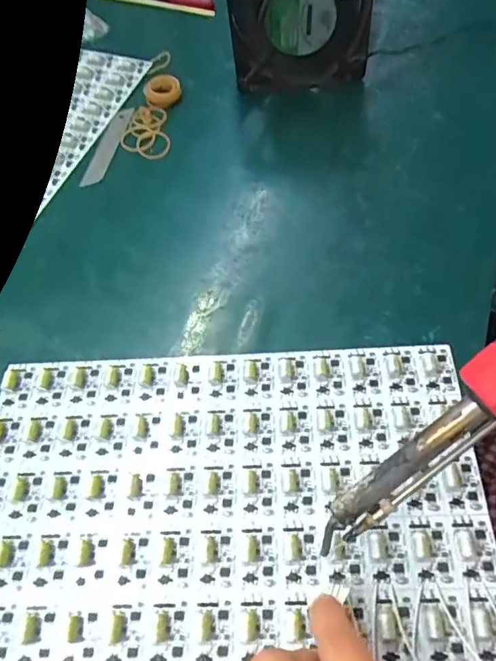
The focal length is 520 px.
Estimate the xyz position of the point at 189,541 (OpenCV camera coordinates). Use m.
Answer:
(-0.032, 0.115, 0.286)

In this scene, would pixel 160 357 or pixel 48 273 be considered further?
pixel 48 273

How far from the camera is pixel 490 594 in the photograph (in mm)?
257

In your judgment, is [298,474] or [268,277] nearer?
[298,474]

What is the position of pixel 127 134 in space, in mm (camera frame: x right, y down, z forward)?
(-108, -175, 464)

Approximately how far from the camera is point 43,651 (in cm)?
26.6

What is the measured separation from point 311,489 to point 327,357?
0.085m

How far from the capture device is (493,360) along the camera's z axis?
8.80 inches

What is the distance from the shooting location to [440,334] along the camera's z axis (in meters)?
0.335

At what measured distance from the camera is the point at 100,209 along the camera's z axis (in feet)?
1.379

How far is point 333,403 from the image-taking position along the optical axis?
0.319 metres

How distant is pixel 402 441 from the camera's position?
0.991ft

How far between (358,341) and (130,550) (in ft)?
0.605

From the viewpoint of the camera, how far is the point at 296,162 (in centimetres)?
43.3

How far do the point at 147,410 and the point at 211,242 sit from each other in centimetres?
14.3

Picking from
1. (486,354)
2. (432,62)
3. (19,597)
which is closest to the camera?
(486,354)

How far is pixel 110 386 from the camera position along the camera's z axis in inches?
13.29

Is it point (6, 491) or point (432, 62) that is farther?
point (432, 62)

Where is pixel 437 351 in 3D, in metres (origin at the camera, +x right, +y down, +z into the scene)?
(0.122, 0.013, 0.329)

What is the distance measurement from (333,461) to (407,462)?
2.78 inches

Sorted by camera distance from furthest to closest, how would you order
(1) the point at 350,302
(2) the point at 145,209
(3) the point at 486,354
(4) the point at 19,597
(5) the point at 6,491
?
1. (2) the point at 145,209
2. (1) the point at 350,302
3. (5) the point at 6,491
4. (4) the point at 19,597
5. (3) the point at 486,354

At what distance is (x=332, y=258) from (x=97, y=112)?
270 mm

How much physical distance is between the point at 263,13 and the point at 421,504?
402 millimetres
